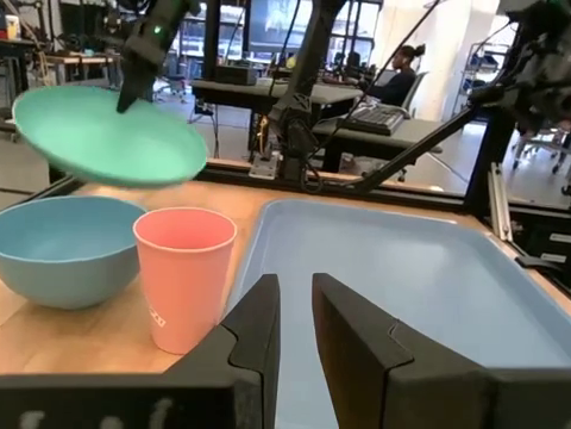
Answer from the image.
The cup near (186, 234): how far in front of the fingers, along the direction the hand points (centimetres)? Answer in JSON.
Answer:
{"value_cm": 22.3}
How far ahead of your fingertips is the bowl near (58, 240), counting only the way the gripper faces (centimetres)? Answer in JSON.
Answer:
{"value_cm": 29.3}
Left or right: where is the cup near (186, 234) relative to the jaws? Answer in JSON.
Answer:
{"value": "left"}
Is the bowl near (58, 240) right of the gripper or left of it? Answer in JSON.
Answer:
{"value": "left"}
